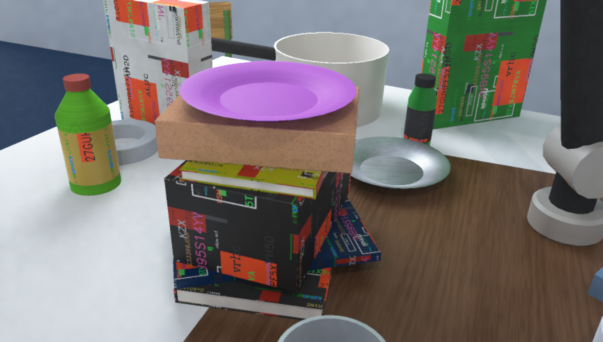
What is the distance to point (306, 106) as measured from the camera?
495mm

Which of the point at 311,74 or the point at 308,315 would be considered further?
the point at 311,74

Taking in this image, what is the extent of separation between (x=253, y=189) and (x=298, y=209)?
0.151 ft

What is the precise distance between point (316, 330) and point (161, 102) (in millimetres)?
562

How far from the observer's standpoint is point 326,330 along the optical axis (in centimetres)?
36.2

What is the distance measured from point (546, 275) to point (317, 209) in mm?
262

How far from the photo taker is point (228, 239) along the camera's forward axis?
1.590 feet

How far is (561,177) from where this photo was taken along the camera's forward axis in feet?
1.974

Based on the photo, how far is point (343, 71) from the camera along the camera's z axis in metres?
0.837

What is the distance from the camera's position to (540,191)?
0.647 meters

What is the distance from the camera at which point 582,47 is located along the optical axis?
51.4cm

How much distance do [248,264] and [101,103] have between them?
0.313 metres

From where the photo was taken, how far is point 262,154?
47.2 centimetres

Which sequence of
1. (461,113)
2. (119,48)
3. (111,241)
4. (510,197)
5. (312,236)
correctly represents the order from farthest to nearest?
(461,113) → (119,48) → (510,197) → (111,241) → (312,236)

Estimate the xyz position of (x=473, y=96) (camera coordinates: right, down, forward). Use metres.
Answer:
(0.292, -0.126, 0.893)

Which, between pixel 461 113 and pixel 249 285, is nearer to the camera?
pixel 249 285

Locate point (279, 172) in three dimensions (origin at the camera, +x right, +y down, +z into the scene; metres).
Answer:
(-0.019, 0.001, 0.469)
